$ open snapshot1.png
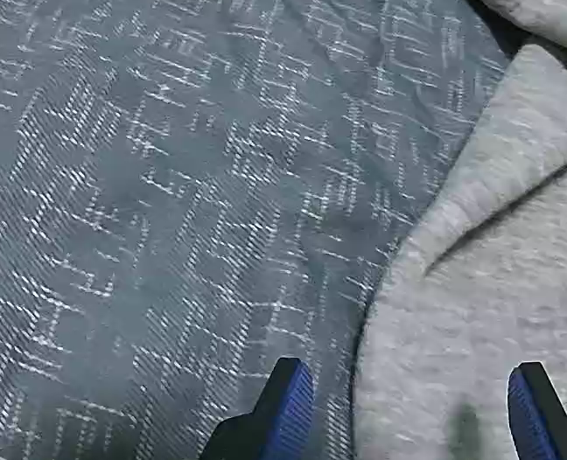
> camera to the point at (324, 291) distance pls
about 0.148 m
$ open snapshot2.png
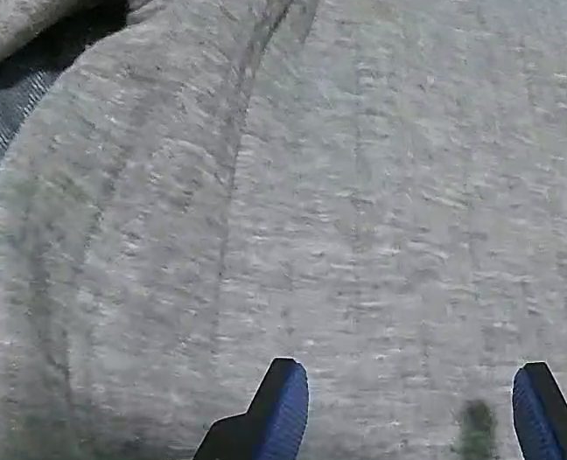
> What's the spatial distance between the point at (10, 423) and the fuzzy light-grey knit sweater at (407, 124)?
about 0.148 m
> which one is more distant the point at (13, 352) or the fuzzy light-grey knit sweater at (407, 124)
the fuzzy light-grey knit sweater at (407, 124)
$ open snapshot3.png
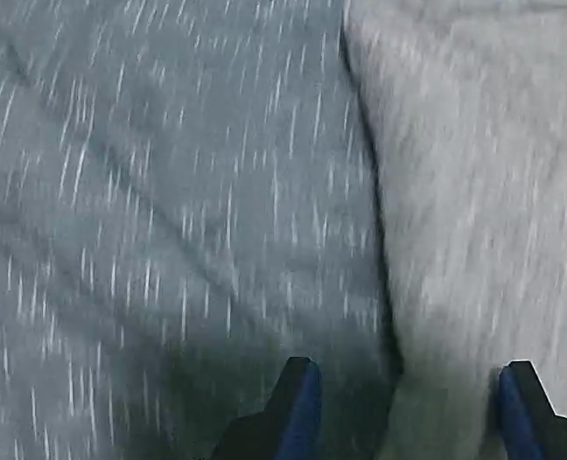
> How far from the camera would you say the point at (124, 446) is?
about 0.133 m
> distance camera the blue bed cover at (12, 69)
about 0.178 m
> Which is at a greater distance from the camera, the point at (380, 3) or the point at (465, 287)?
the point at (380, 3)
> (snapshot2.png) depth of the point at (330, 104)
about 0.174 m
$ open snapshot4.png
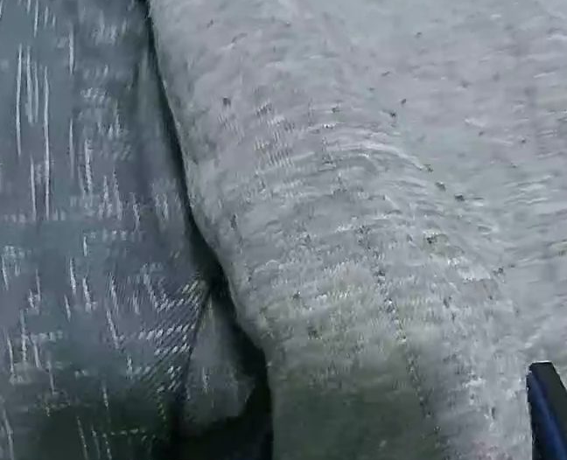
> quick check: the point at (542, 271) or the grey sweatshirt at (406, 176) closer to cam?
the grey sweatshirt at (406, 176)
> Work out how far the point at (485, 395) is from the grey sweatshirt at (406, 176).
about 0.048 m
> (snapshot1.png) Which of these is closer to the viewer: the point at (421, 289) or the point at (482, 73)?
the point at (421, 289)
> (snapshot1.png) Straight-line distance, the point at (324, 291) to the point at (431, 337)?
about 0.033 m
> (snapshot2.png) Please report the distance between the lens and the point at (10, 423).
about 0.101 m
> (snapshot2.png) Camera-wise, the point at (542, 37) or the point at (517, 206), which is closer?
the point at (517, 206)
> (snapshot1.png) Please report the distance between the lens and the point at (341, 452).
about 0.128 m
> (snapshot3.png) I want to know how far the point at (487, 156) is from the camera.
about 0.164 m
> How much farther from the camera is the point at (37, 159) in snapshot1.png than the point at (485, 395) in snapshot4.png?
0.051 m
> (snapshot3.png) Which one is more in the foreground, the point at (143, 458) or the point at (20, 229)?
the point at (143, 458)
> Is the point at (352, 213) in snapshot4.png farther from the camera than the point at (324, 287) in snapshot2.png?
no
